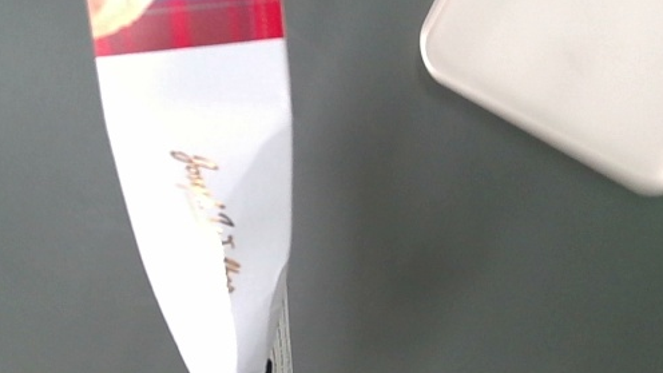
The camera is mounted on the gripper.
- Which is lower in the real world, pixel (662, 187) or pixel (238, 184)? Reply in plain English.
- Of pixel (662, 187) and pixel (238, 184), pixel (662, 187) is lower.
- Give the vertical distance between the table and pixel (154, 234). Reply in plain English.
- Measured up from the table, pixel (154, 234) is at 0.349 meters.
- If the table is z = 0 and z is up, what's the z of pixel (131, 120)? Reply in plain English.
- Pixel (131, 120) is 0.352 meters above the table.
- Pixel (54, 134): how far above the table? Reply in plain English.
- Pixel (54, 134) is 0.000 meters above the table.
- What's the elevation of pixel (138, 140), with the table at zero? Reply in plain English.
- Measured up from the table, pixel (138, 140) is at 0.351 meters.
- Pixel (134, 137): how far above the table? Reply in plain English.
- Relative to the table, the height of pixel (134, 137) is 0.351 meters.
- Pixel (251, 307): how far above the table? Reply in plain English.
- Pixel (251, 307) is 0.346 meters above the table.
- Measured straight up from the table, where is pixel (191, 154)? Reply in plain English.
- Pixel (191, 154) is 0.351 meters above the table.
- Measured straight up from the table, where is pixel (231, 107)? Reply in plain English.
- Pixel (231, 107) is 0.349 meters above the table.
